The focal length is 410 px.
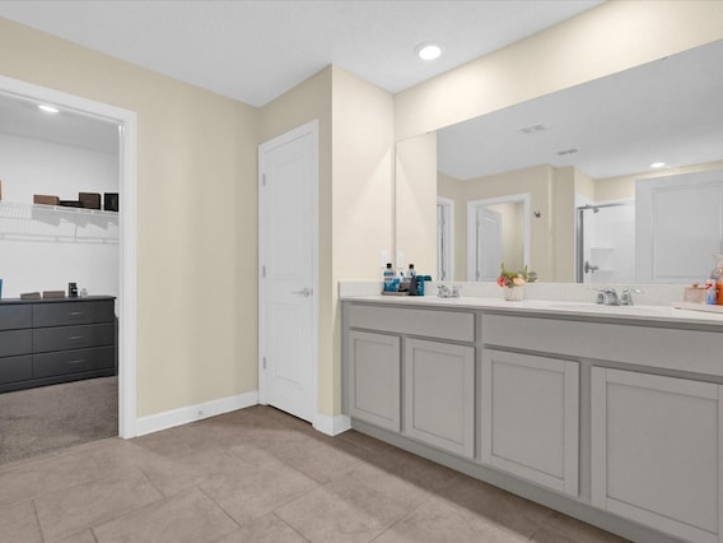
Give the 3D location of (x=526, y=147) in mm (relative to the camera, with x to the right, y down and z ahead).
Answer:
(999, -754, 2501)

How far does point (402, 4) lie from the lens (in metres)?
2.17

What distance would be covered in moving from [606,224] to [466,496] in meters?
1.55

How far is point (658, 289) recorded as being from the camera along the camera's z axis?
2.02 metres

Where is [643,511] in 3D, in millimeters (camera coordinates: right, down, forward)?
(1072, 914, 1575)

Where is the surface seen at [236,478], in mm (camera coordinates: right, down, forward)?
(-663, 1091, 2148)

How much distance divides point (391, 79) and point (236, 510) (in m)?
2.81

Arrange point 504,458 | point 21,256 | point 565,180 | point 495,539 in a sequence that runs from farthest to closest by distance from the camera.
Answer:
1. point 21,256
2. point 565,180
3. point 504,458
4. point 495,539

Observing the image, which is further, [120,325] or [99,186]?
[99,186]

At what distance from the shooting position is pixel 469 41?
8.08 ft

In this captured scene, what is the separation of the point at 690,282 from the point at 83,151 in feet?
18.3

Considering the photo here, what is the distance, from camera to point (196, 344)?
10.0ft

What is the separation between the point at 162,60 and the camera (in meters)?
2.70

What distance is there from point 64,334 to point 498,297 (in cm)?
412

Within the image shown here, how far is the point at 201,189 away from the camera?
308 cm

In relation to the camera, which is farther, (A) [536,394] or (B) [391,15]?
(B) [391,15]

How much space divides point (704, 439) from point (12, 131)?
19.0 feet

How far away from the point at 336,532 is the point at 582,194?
6.83 ft

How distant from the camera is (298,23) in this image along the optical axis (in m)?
2.32

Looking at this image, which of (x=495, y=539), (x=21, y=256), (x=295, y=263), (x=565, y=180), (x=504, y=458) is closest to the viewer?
(x=495, y=539)

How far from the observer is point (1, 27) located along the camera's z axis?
7.34ft

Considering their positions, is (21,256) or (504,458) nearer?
(504,458)

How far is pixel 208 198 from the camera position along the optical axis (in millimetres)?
3126
